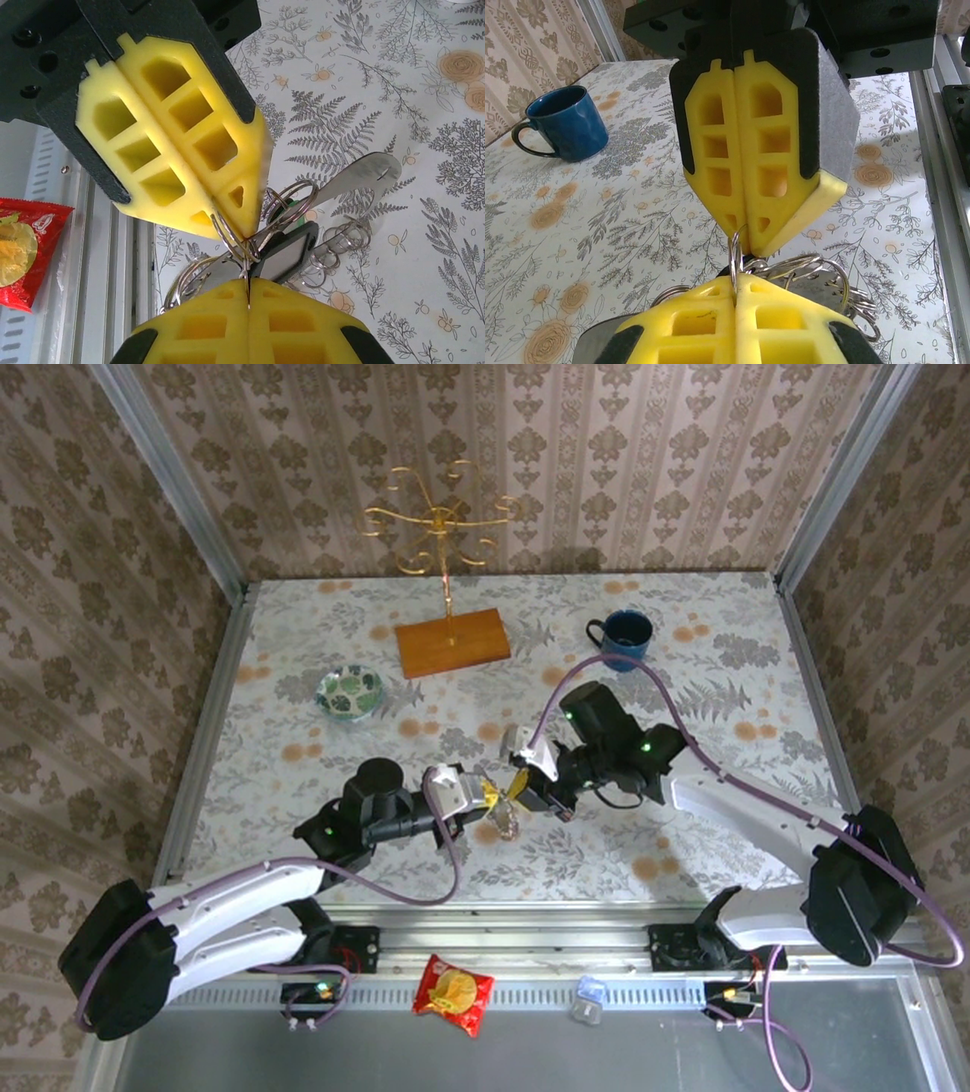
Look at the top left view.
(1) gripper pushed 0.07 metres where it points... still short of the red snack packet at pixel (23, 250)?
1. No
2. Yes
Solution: 2. Yes
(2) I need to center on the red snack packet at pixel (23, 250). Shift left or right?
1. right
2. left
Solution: 2. left
